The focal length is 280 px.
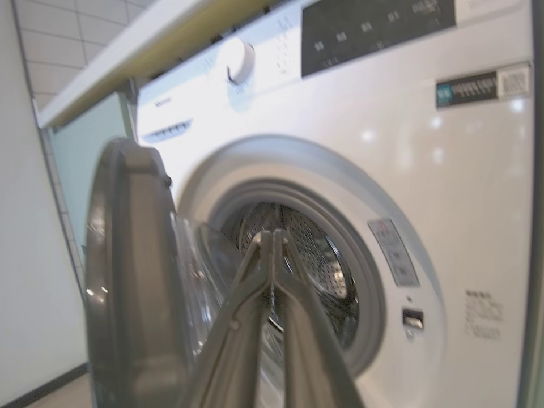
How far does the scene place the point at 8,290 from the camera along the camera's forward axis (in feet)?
2.778

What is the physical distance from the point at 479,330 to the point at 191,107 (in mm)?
456

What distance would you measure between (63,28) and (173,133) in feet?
2.487

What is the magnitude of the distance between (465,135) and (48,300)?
122.4 centimetres

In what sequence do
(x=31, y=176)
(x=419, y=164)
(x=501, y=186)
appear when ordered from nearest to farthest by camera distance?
(x=501, y=186), (x=419, y=164), (x=31, y=176)

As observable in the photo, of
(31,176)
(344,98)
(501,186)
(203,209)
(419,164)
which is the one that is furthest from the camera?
(31,176)

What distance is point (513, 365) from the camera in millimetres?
223

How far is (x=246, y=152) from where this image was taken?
0.382 meters

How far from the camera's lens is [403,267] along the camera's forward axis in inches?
11.13

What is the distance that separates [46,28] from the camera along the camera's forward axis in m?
0.820

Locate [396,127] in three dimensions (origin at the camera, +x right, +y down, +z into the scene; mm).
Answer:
(112, -69, 248)

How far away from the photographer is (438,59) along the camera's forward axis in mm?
222

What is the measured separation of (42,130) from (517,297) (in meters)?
1.165

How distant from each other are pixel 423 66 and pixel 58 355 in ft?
4.352

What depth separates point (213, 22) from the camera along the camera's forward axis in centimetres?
34.4

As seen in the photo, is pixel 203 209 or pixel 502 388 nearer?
pixel 502 388

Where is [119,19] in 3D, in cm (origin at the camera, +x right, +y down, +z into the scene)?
(-54.8, -66.4, 97.3)

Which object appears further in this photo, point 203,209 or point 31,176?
point 31,176

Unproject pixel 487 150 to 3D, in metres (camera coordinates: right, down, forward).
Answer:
(0.166, -0.041, 0.208)

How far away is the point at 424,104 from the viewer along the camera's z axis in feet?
0.761

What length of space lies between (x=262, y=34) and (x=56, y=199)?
0.939m

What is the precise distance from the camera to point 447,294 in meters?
0.248

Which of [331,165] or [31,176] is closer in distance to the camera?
[331,165]
